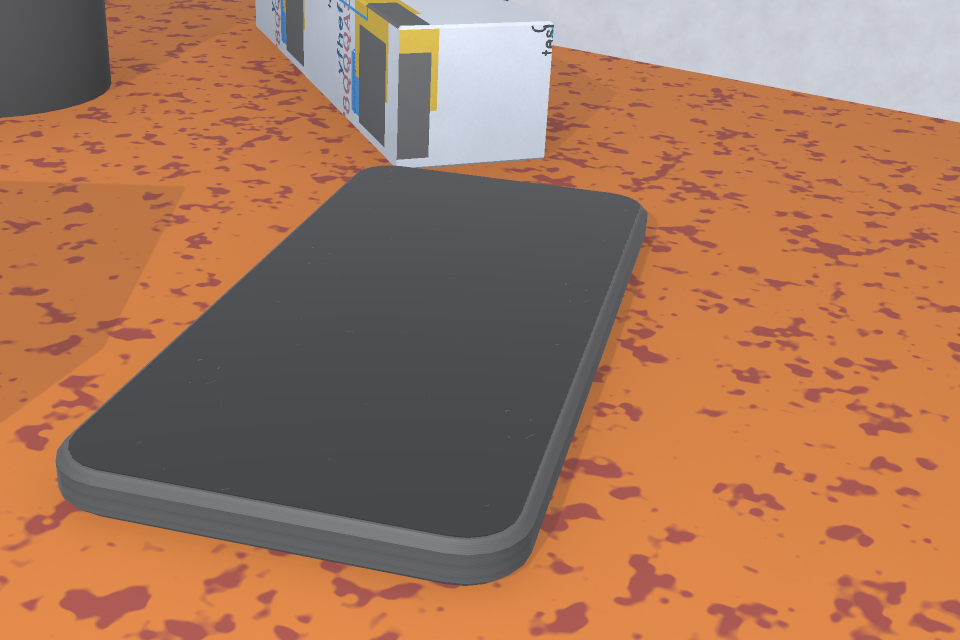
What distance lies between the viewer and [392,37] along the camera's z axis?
1.083 feet

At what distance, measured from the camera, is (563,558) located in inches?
7.24

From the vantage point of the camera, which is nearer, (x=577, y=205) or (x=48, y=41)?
(x=577, y=205)

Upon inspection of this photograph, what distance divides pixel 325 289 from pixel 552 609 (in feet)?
0.319

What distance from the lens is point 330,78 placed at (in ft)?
1.296

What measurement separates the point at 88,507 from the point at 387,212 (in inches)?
4.79

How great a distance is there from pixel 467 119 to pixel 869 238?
0.112 metres

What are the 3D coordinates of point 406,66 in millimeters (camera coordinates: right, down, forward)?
(-20, -68, 329)

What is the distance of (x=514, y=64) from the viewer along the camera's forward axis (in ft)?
1.117

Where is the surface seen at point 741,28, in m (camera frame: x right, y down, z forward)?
(0.600, -0.669, 2.821)

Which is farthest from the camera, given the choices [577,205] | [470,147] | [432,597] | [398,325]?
[470,147]

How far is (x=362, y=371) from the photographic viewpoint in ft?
0.711

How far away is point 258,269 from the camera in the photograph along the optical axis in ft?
0.836

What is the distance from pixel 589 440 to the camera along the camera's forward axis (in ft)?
0.706

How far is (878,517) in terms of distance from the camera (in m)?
0.198

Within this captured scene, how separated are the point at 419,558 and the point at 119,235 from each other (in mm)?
148

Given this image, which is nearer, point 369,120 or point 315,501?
point 315,501
